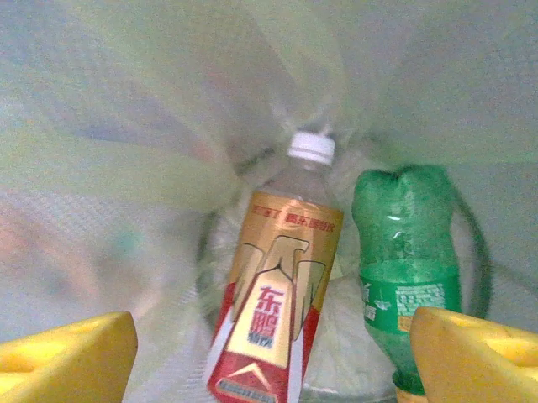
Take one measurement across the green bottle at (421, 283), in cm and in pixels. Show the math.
True span ≈ 5.6 cm
Endpoints: (361, 287), (458, 281)
Span in pixels = √((458 − 361)² + (287 − 281)²) = 97 px
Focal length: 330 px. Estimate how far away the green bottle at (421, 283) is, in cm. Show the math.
Depth = focal length × true span ÷ span in pixels = 330 × 5.6 ÷ 97 = 19.1 cm
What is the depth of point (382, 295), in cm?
19.7
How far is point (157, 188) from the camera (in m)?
0.287
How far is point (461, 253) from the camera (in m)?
0.236
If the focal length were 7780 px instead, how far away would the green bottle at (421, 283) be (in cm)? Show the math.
Depth = focal length × true span ÷ span in pixels = 7780 × 5.6 ÷ 97 = 449.2 cm
